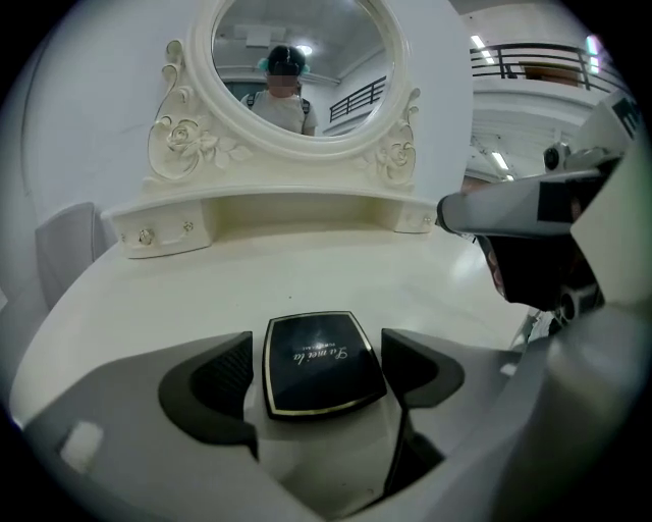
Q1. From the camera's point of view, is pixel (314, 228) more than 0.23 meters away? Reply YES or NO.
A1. YES

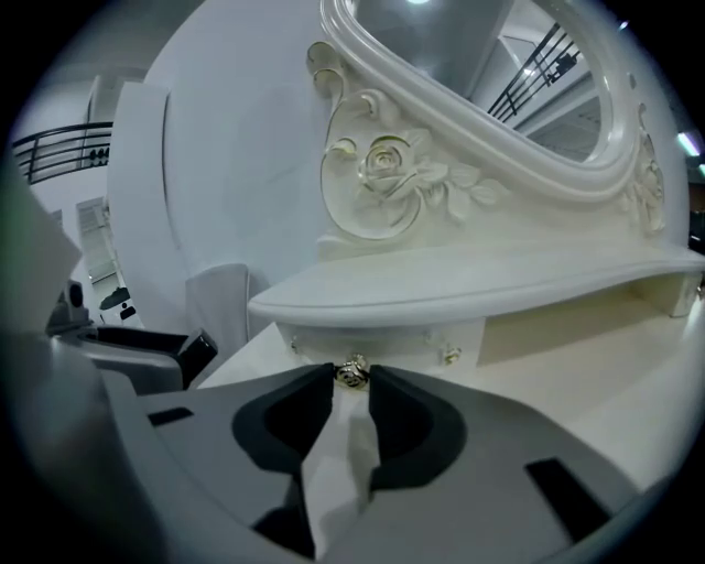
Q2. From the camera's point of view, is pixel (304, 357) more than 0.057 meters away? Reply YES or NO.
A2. YES

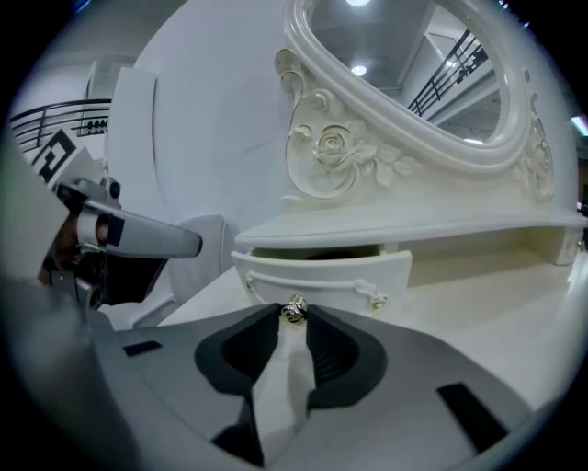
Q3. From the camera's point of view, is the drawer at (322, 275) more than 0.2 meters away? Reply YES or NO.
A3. NO

